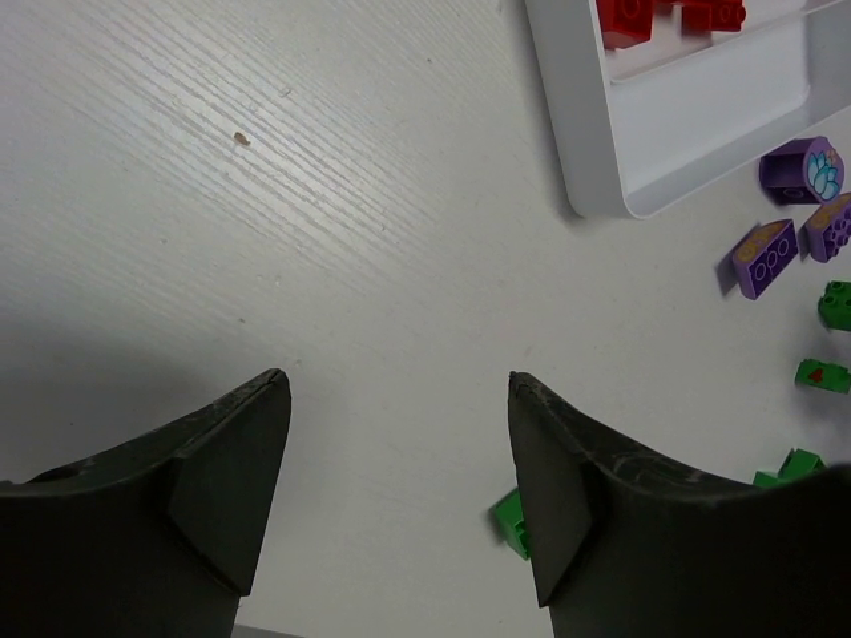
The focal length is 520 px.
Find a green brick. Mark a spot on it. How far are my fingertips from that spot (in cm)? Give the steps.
Where the fingertips would meet: at (396, 382), depth ≈ 14.9 cm
Green brick: at (834, 305), depth ≈ 47.5 cm
Ahead = object depth - fingertip depth = 47.5 - 14.9 = 32.6 cm
Right of the fingertips ≈ 39.1 cm
Down from the fingertips ≈ -3.4 cm
Straight-line distance = √(ahead² + right² + down²) = √(32.6² + 39.1² + (-3.4)²) = 51.0 cm
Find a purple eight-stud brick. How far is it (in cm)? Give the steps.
Location: (766, 251)
Edge pixels: (746, 236), (780, 270)
Size in pixels = √((780 - 746)² + (270 - 236)²) = 48 px
True size ≈ 3.8 cm
Depth = focal length · true size / size in pixels = 520 · 3.8 / 48 = 41.2 cm
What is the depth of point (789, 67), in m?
0.390
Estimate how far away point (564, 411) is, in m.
0.108
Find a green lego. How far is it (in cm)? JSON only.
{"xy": [507, 511], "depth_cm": 32.6}
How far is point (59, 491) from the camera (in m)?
0.062
